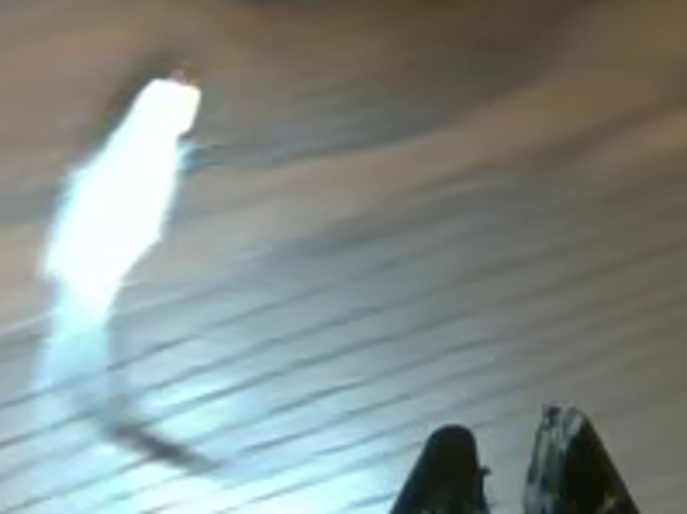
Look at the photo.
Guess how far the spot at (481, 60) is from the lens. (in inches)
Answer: approximately 6.2 inches
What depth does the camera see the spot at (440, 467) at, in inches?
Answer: approximately 3.3 inches
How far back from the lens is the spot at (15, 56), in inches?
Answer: approximately 6.2 inches
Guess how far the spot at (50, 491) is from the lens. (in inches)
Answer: approximately 6.9 inches
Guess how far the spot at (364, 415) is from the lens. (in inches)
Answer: approximately 6.8 inches
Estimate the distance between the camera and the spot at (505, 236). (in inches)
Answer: approximately 6.4 inches
